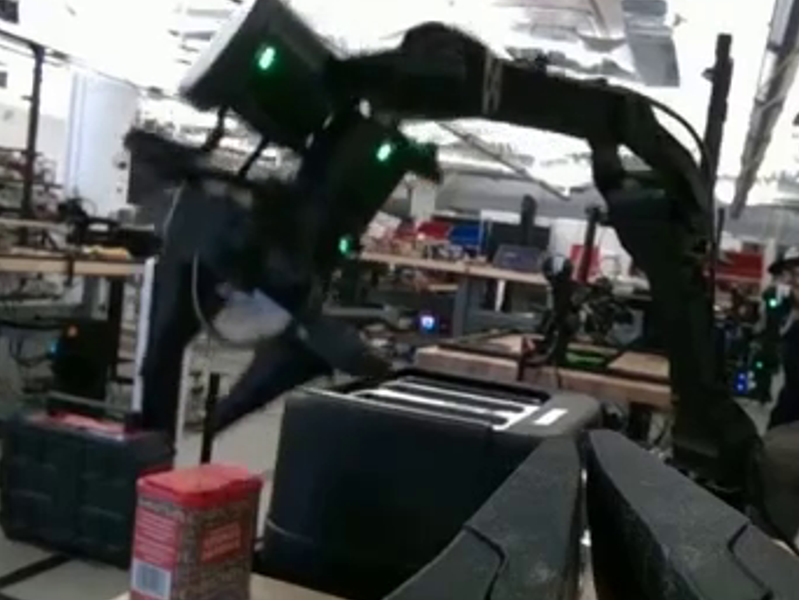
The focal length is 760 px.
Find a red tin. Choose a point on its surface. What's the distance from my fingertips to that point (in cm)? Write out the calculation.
Where the fingertips would meet: pixel (584, 467), depth ~ 11.0 cm
Red tin: pixel (195, 538), depth ~ 43.8 cm
Forward = object depth - fingertip depth = 43.8 - 11.0 = 32.8 cm
Right of the fingertips ~ -19.6 cm
Down from the fingertips ~ 9.9 cm
Straight-line distance = sqrt(forward**2 + right**2 + down**2) = sqrt(32.8**2 + (-19.6)**2 + 9.9**2) = 39.5 cm
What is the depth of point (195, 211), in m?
0.399
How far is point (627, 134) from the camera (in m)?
0.576
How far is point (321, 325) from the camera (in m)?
0.412
